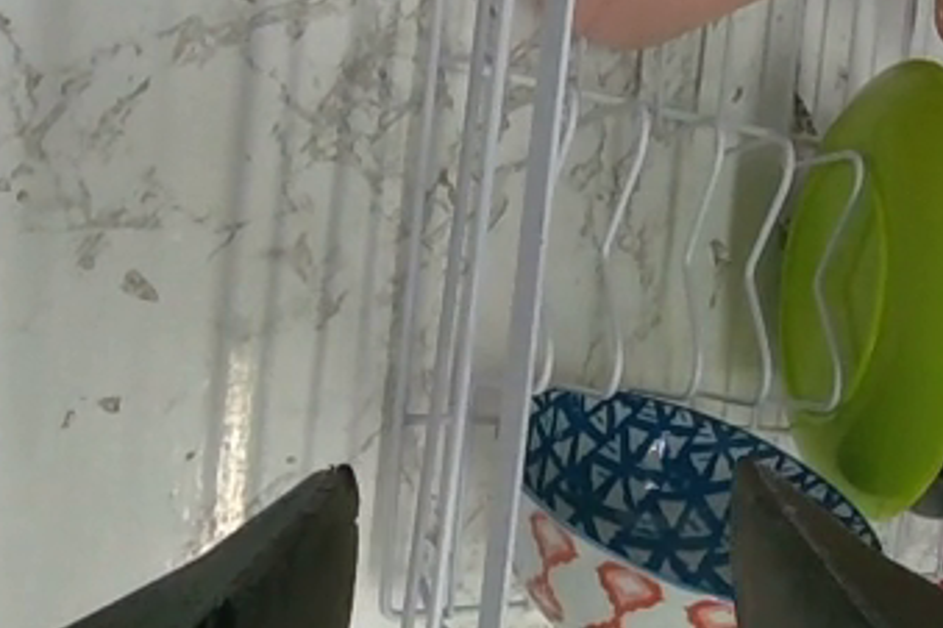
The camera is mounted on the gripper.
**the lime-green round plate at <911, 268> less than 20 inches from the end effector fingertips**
Yes.

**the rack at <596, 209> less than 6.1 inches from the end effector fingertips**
No.

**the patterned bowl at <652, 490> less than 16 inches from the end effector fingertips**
Yes.

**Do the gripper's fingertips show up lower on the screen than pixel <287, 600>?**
No.

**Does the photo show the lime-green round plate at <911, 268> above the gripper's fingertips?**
Yes.

